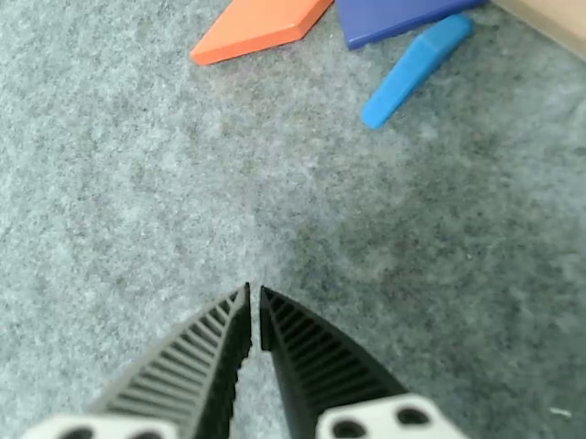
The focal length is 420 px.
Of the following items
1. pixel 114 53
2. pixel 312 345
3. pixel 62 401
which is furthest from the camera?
pixel 114 53

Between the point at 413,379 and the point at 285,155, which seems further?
the point at 285,155

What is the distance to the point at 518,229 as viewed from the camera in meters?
0.111

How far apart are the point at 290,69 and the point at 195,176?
0.167ft

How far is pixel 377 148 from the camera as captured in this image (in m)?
0.128

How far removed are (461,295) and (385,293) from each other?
20 mm

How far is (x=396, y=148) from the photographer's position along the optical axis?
0.414 ft

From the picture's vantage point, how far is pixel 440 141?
122 millimetres

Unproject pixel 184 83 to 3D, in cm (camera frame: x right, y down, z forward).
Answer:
(-3.8, -5.1, 16.2)

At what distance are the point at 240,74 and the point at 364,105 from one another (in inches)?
1.92

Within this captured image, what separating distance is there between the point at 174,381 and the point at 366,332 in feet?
0.198

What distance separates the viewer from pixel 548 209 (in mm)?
109

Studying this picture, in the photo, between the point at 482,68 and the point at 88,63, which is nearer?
the point at 482,68

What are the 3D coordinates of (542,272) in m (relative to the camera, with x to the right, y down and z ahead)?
(0.067, 0.015, 0.108)

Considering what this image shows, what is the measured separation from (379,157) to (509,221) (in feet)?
0.131

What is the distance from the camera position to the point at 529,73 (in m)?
0.116

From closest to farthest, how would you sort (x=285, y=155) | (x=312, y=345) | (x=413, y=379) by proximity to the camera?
1. (x=312, y=345)
2. (x=413, y=379)
3. (x=285, y=155)

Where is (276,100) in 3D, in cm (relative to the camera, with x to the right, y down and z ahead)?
(-0.3, -4.0, 14.4)

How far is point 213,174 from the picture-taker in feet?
0.491

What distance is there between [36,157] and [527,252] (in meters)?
0.195

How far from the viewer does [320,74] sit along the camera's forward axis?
14.0 centimetres

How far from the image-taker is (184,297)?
0.146 metres

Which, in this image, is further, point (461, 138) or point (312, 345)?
point (461, 138)
